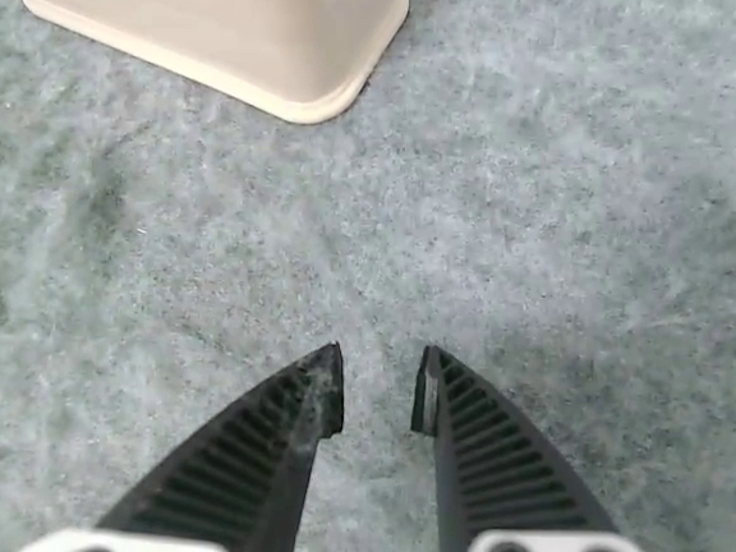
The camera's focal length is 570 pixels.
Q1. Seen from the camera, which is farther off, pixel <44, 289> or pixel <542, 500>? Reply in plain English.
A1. Pixel <44, 289> sits farther back.

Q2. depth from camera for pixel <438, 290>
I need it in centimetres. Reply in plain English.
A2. I'd estimate 17.2 cm.

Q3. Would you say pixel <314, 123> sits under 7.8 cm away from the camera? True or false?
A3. false

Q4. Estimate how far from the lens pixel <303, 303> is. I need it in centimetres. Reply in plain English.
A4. Depth: 17.4 cm.

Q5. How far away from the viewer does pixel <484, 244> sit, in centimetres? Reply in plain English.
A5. 17.6 cm.

